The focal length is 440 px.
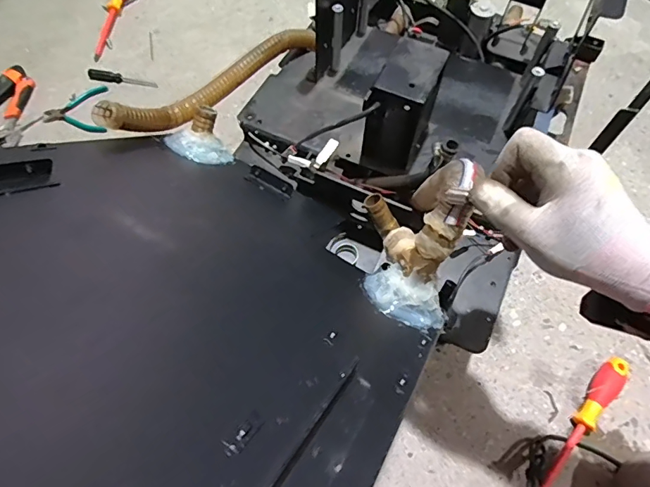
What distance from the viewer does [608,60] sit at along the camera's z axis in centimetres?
94.0

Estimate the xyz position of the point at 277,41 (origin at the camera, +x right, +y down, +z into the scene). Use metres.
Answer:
(-0.068, -0.288, 0.630)

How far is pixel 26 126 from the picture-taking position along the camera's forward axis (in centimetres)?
81.5

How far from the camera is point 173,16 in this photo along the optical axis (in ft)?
3.214

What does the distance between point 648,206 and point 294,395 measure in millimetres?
774

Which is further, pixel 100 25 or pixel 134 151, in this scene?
pixel 100 25

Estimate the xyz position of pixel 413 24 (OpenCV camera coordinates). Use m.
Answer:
(0.151, -0.375, 0.760)

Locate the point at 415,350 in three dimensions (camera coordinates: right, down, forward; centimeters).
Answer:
(7.1, 8.4, 34.8)

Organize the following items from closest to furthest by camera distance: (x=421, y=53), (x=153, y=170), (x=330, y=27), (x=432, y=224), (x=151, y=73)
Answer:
1. (x=432, y=224)
2. (x=153, y=170)
3. (x=421, y=53)
4. (x=330, y=27)
5. (x=151, y=73)

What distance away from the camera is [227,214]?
435mm

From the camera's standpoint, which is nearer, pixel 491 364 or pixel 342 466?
pixel 342 466

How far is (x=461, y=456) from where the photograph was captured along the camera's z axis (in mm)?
566

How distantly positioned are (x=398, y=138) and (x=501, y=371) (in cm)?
35.5

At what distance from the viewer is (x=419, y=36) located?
2.499 ft

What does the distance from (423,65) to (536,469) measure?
0.495 meters

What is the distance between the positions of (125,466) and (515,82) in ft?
2.188

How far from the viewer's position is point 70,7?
3.181 ft

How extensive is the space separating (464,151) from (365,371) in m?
0.393

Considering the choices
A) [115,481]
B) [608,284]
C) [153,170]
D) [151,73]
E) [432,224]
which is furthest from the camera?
[151,73]

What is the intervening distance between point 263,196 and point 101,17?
0.756 meters

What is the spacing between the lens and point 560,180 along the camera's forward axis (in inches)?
11.65

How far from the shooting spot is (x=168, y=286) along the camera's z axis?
0.310 m

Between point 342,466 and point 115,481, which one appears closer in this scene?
point 115,481
